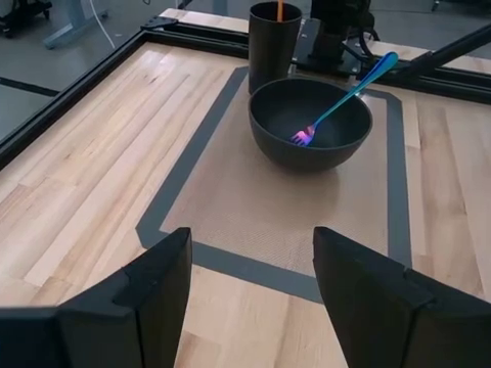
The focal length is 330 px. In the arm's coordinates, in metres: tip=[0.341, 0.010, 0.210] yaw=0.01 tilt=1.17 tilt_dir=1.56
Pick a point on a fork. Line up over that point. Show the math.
Fork: at (380, 70)
Spot straight below the gripper: below the image
Error right in the image ≈ 0.185 m
Error up in the image ≈ 0.329 m
Image right, in the arm's axes = (cos(yaw), sin(yaw)) = (cos(0.01), sin(0.01)) = (1.000, 0.010)
Image up, in the arm's axes = (-sin(yaw), cos(yaw)) = (-0.010, 1.000)
Move = error right · image right + error up · image up = 0.185 · (1.000, 0.010) + 0.329 · (-0.010, 1.000) = (0.182, 0.331) m
Target = tip + move = (0.341, 0.010) + (0.182, 0.331) = (0.523, 0.341) m
Length of the move = √(0.182² + 0.331²) = 0.378 m
Lined up before moving (within 0.02 m)? 0.378 ≥ 0.02, so no
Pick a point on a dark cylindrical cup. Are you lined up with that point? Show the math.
Dark cylindrical cup: at (273, 35)
Spot straight below the gripper: below the image
Error right in the image ≈ 0.061 m
Error up in the image ≈ 0.413 m
Image right, in the arm's axes = (cos(yaw), sin(yaw)) = (cos(0.01), sin(0.01)) = (1.000, 0.010)
Image up, in the arm's axes = (-sin(yaw), cos(yaw)) = (-0.010, 1.000)
Move = error right · image right + error up · image up = 0.061 · (1.000, 0.010) + 0.413 · (-0.010, 1.000) = (0.057, 0.414) m
Target = tip + move = (0.341, 0.010) + (0.057, 0.414) = (0.398, 0.424) m
Length of the move = √(0.057² + 0.414²) = 0.418 m
Lined up (within 0.02 m)? 0.418 ≥ 0.02, so no
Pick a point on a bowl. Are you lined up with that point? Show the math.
Bowl: at (288, 102)
Spot straight below the gripper: below the image
Error right in the image ≈ 0.087 m
Error up in the image ≈ 0.355 m
Image right, in the arm's axes = (cos(yaw), sin(yaw)) = (cos(0.01), sin(0.01)) = (1.000, 0.010)
Image up, in the arm's axes = (-sin(yaw), cos(yaw)) = (-0.010, 1.000)
Move = error right · image right + error up · image up = 0.087 · (1.000, 0.010) + 0.355 · (-0.010, 1.000) = (0.083, 0.356) m
Target = tip + move = (0.341, 0.010) + (0.083, 0.356) = (0.424, 0.366) m
Length of the move = √(0.083² + 0.356²) = 0.366 m
Lined up (within 0.02 m)? 0.366 ≥ 0.02, so no
